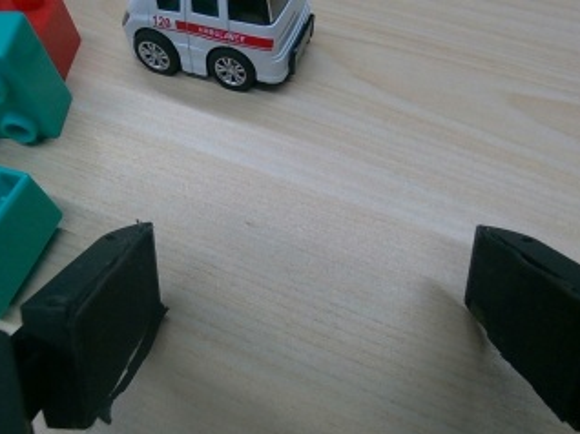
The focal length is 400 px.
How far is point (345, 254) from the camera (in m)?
0.110
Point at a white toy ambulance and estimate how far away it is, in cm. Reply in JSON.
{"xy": [232, 41], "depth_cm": 12.5}
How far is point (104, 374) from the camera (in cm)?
6.5
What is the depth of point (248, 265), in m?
0.108
